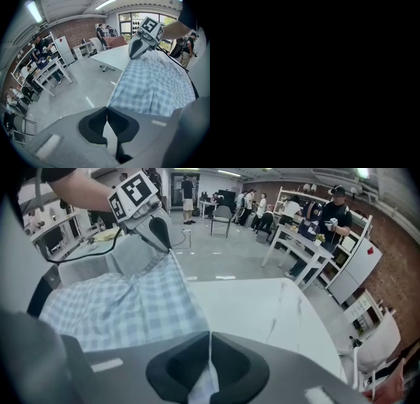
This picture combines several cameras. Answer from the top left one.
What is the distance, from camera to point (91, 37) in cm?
273.5

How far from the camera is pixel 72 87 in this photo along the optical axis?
118.8cm

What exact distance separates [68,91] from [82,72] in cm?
77.4

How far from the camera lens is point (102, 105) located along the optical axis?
2.740ft

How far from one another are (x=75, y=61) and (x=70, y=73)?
44.85 inches

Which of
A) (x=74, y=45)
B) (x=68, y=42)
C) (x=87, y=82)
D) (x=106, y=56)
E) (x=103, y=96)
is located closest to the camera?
(x=106, y=56)

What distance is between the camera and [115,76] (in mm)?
1267

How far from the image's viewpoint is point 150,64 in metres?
0.174

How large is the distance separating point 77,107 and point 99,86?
652 mm

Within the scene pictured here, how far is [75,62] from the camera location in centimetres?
241.5

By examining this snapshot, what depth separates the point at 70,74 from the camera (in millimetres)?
1648

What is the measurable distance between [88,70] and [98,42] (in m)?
0.922

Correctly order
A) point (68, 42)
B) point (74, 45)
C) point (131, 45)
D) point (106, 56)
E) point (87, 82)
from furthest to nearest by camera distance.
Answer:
point (74, 45)
point (68, 42)
point (87, 82)
point (106, 56)
point (131, 45)

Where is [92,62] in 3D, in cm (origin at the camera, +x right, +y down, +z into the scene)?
(-59.5, -87.2, 202.7)

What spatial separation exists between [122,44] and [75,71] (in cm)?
182.2

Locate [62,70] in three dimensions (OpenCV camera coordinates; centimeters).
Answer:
(-107.2, -29.4, 98.2)

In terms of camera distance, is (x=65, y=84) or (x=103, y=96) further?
(x=65, y=84)

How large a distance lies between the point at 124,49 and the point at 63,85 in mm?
1859

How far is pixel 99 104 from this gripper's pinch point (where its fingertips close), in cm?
82.7

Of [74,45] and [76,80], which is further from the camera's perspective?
[74,45]

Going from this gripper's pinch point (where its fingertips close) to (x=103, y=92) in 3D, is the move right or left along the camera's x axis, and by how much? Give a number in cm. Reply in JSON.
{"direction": "left", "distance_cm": 6.7}

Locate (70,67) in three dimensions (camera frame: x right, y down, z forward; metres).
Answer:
(-1.745, -0.708, 2.070)

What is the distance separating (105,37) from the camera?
3.517 feet

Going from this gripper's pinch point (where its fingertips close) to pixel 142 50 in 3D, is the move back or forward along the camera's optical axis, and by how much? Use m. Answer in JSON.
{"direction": "forward", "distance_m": 0.049}

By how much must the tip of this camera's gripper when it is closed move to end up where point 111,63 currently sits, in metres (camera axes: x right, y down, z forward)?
(0.015, -0.142, 0.111)

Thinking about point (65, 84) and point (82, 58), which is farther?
point (82, 58)
